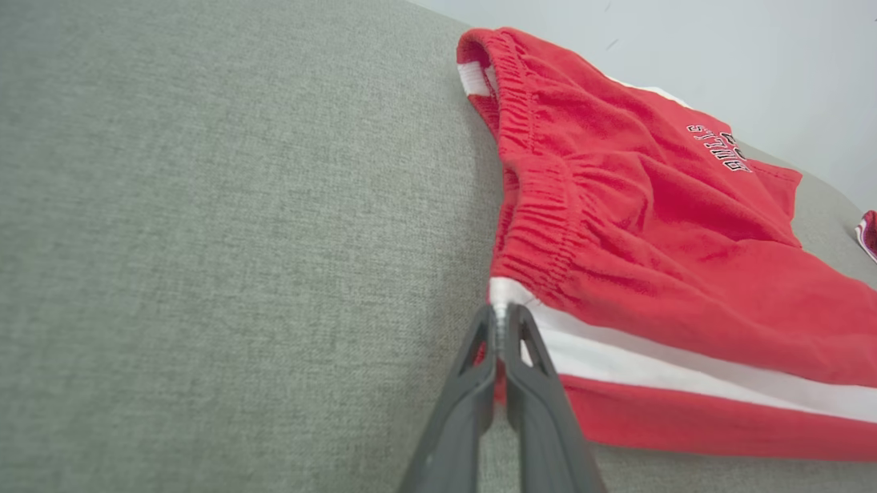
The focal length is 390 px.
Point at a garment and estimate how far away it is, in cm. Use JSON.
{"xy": [729, 354], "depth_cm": 14.0}
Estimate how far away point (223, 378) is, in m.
0.096
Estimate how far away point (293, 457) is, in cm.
9.4
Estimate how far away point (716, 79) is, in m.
0.599
